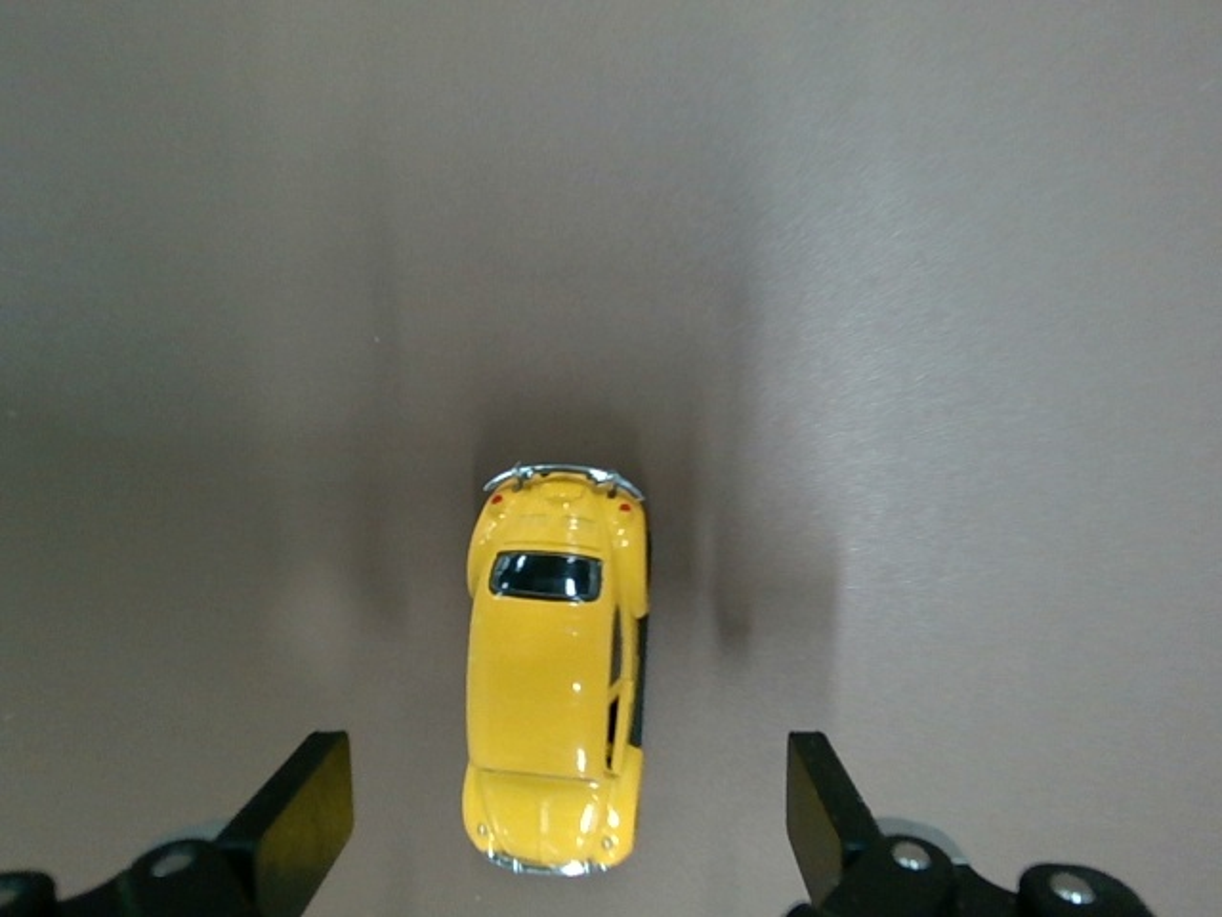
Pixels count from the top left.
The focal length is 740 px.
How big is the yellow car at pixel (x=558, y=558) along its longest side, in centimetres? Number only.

10.9

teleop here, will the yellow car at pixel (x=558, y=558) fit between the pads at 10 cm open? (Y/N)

Y

